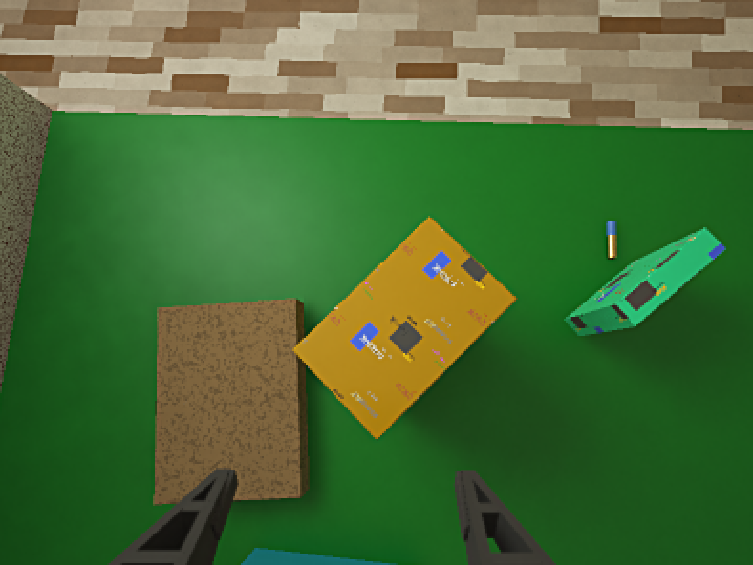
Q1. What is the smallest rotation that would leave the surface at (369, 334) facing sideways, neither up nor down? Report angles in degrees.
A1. about 90°

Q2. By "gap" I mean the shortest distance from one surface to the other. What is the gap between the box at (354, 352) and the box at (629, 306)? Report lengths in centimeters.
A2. about 10.3 cm

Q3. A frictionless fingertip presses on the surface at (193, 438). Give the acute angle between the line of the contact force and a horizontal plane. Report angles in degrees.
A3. about 90°

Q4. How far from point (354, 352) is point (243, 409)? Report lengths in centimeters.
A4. about 24.2 cm

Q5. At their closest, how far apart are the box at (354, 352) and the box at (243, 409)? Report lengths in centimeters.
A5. about 4.5 cm

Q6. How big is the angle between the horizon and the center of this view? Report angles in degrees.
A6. about 78°

